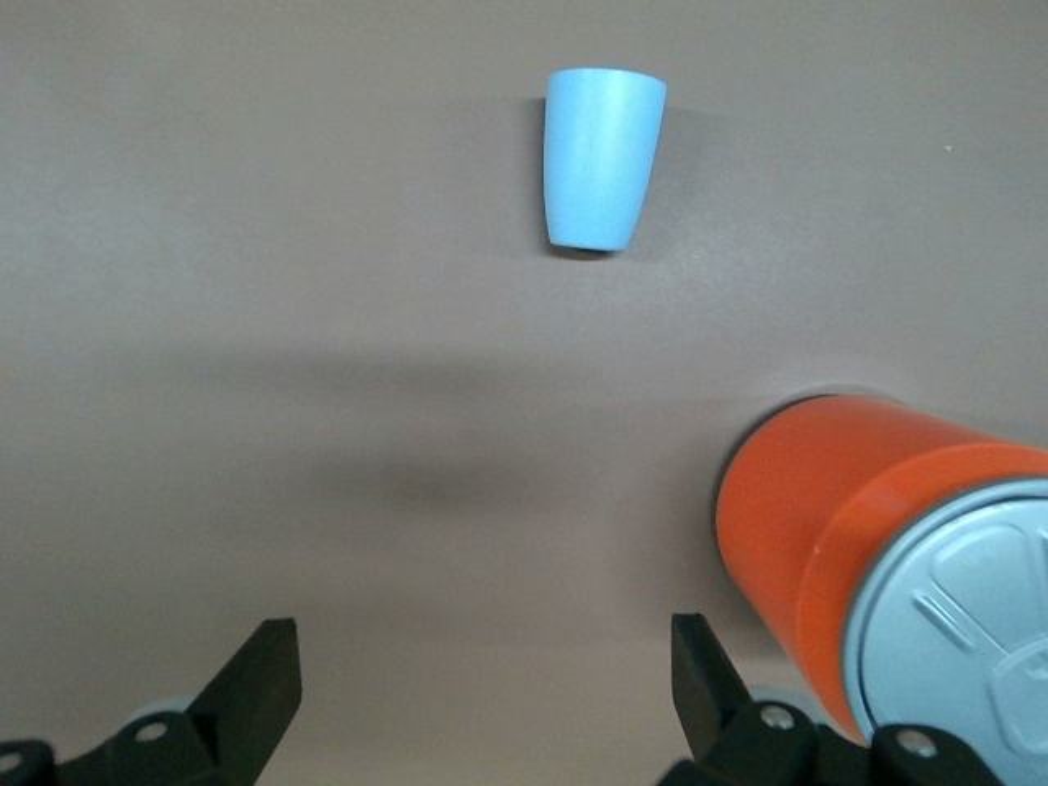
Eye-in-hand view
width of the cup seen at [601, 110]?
6.9 cm
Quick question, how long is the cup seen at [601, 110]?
10.6 cm
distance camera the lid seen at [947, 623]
28.3 cm
